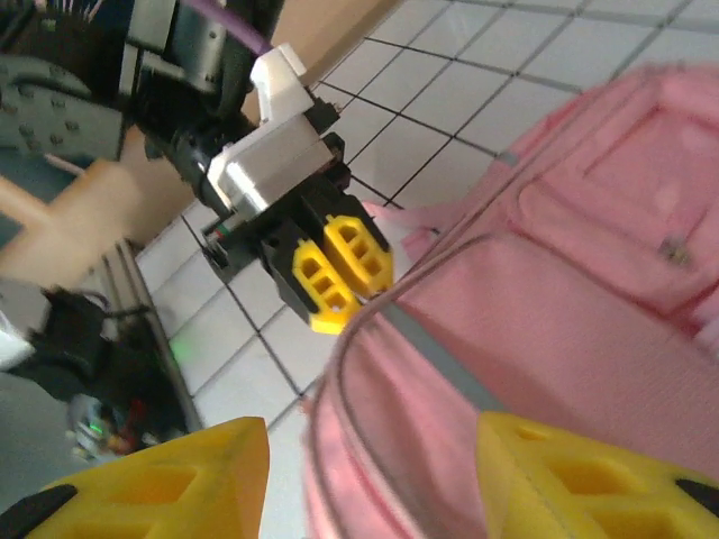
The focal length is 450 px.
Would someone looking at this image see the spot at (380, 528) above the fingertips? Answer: No
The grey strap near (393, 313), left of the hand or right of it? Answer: Right
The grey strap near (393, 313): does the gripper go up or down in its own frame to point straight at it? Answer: Down
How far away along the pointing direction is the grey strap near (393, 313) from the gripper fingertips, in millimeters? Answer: 135 millimeters
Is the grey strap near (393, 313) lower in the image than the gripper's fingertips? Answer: No
